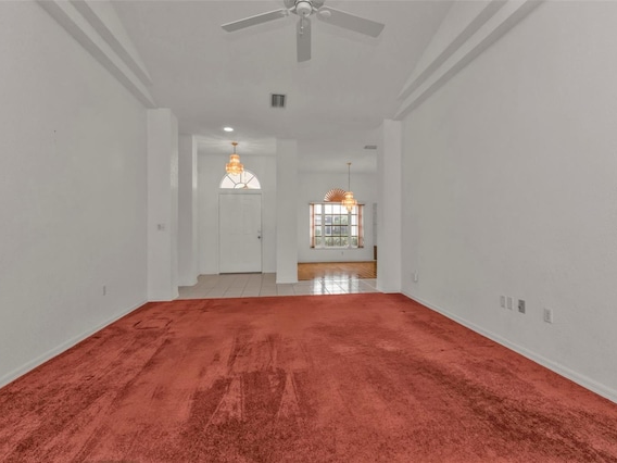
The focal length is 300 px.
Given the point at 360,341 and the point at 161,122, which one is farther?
the point at 161,122

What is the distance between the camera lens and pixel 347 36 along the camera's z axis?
12.1 feet

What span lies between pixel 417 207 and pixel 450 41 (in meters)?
2.12

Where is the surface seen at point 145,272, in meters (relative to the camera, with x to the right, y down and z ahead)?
(-2.50, 0.62, 4.57)

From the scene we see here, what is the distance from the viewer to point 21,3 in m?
2.27

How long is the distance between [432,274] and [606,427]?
2534 millimetres

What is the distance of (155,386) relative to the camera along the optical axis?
208 centimetres

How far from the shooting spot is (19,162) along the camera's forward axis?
2.26 m

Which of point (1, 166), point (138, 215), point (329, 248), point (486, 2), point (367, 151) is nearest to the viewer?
point (1, 166)

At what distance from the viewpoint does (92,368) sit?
235 centimetres

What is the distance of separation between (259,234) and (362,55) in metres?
5.03

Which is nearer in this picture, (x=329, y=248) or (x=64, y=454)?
(x=64, y=454)

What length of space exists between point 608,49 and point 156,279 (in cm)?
548

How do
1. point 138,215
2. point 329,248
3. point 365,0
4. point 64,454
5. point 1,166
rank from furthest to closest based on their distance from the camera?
point 329,248
point 138,215
point 365,0
point 1,166
point 64,454

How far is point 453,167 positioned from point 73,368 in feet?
13.9

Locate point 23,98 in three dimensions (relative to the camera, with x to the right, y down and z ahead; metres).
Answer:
(-2.19, -1.02, 2.30)

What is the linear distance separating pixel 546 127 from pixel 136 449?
3444mm

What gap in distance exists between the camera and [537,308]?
2.45 m

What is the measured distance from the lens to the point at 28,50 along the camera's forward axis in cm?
235

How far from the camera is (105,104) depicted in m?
3.47

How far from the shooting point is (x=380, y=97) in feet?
15.2

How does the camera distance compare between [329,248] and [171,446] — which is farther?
[329,248]

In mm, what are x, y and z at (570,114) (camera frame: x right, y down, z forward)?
(1916, -853, 2172)
